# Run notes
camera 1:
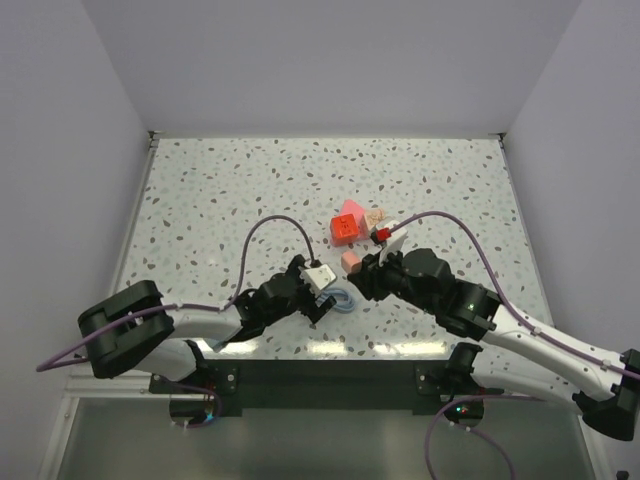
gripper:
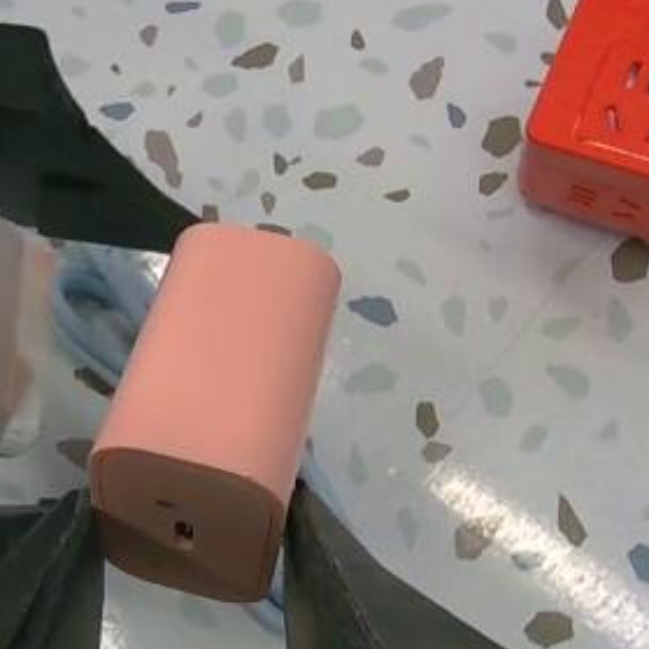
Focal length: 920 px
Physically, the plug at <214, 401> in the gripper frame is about 0.056m in length.
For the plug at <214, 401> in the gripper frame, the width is 0.026m.
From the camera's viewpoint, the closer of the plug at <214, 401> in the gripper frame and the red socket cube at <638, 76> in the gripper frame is the plug.
